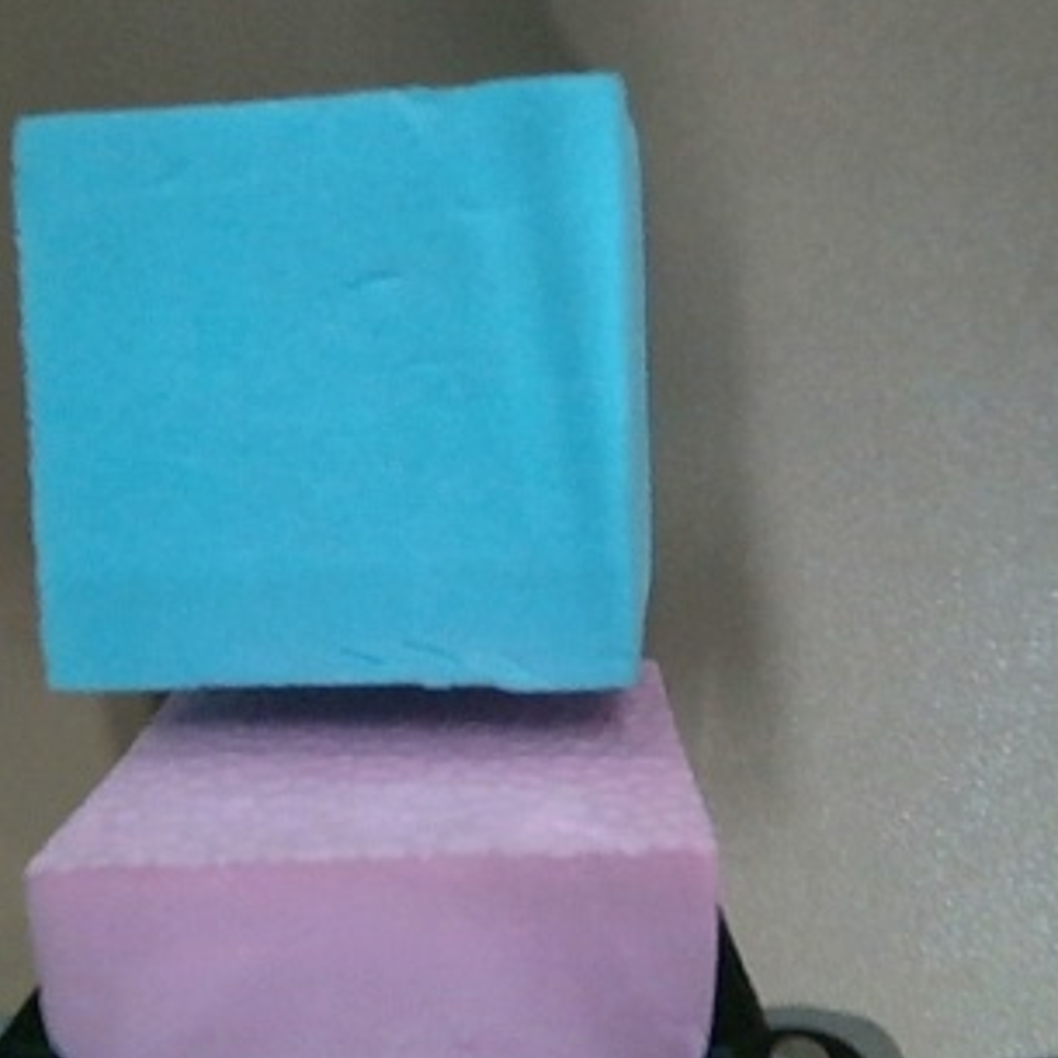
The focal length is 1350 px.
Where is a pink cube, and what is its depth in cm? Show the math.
Pixel: (369, 990)
Opposite edges: (38, 1004), (717, 960)
Apparent size = sqrt((717 - 38)^2 + (1004 - 960)^2) = 680 px
Real size: about 5.7 cm
Depth = focal length * real size / apparent size = 1350 * 5.7 / 680 = 11.3 cm
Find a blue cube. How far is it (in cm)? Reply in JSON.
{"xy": [327, 379], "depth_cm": 12.9}
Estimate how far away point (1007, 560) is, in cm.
18.0
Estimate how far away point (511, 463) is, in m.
0.127
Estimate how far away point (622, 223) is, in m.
0.126
